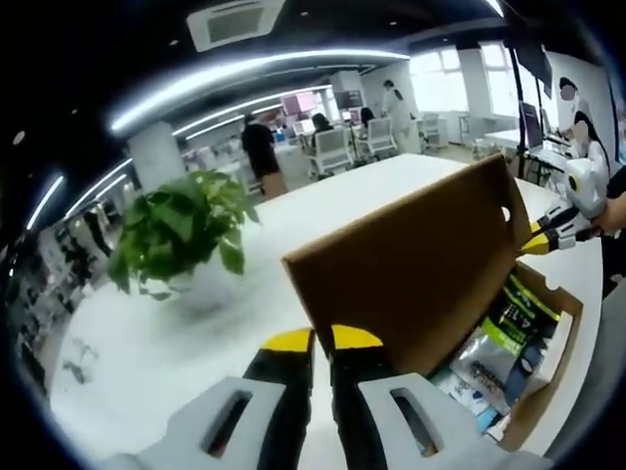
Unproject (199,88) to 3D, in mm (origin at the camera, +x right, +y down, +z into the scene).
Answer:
(-2524, -3178, 3259)

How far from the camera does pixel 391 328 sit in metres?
0.140

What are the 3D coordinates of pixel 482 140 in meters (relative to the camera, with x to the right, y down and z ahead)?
(2.014, -1.133, 1.720)

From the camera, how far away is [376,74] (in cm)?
470.5

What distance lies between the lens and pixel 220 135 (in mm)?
4936

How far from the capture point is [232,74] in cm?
333.2

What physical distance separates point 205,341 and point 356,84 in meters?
7.061

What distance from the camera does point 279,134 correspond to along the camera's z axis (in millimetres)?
4821

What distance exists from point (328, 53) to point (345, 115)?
1592mm

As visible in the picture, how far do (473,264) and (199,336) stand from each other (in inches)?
19.21

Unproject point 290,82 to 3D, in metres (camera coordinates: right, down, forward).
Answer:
(-0.711, -4.384, 4.873)

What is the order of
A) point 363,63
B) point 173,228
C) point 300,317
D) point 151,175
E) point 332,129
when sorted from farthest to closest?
point 363,63
point 151,175
point 332,129
point 300,317
point 173,228

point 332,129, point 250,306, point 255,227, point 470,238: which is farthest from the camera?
point 332,129

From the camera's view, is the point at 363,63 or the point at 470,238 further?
the point at 363,63

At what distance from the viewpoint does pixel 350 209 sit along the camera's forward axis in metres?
0.675

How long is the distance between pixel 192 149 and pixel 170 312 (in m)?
5.853

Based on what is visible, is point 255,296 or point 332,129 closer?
point 255,296

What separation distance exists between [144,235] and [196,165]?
5.715 m

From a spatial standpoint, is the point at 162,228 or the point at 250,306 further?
the point at 250,306

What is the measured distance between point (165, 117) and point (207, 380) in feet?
19.256

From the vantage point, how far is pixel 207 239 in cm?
33.6

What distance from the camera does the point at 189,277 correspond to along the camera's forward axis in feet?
1.132

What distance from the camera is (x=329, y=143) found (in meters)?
2.535
